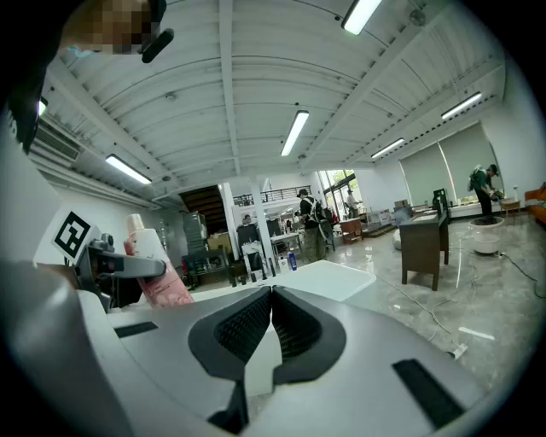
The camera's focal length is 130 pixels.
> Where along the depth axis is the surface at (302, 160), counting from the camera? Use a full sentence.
The surface at (302, 160) is at a depth of 11.4 ft.
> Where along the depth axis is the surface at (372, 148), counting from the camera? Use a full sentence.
The surface at (372, 148) is at a depth of 10.4 ft.
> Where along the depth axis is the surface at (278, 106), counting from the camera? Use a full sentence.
The surface at (278, 106) is at a depth of 5.3 ft.
